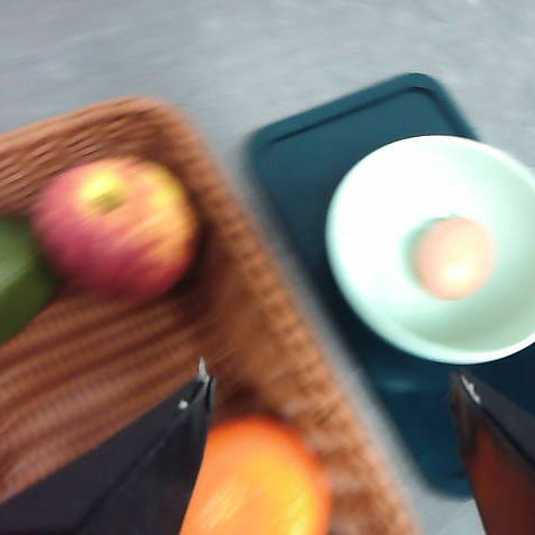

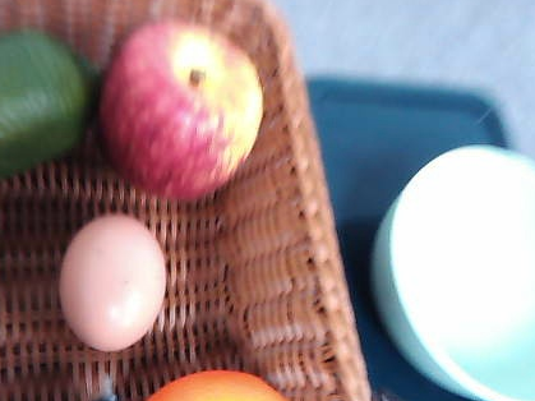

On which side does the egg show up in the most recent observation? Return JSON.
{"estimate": "left"}
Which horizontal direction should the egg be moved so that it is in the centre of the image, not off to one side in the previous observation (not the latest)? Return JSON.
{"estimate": "left"}
